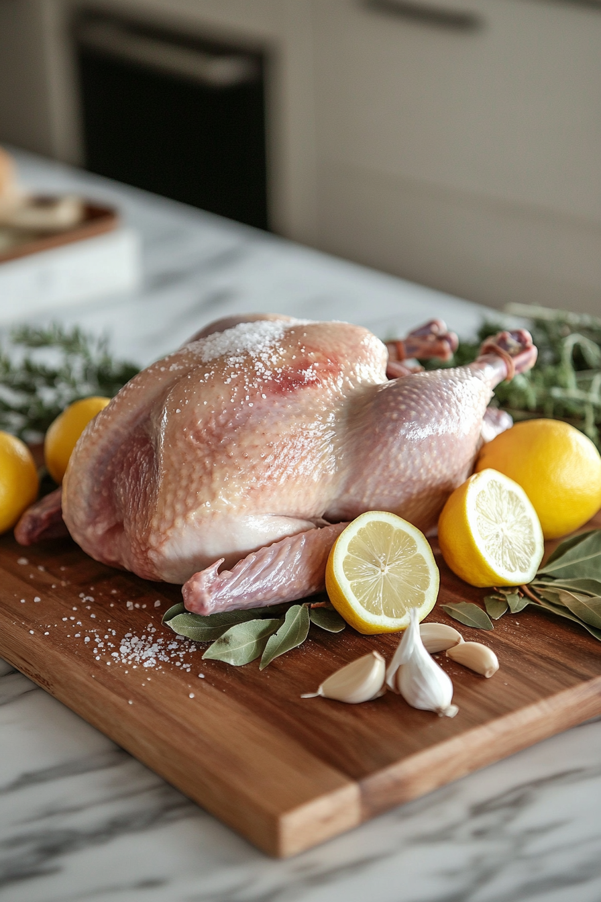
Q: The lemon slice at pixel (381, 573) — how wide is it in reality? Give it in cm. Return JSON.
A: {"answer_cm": 5.8}
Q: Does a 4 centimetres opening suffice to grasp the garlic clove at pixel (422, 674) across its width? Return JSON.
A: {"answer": true}
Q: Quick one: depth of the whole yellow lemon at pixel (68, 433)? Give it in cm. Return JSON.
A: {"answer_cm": 86.3}
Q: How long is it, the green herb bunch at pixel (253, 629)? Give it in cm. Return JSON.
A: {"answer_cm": 8.8}
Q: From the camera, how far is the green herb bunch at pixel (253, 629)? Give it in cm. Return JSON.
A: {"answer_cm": 72.8}
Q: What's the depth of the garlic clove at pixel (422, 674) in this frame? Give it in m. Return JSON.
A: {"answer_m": 0.677}
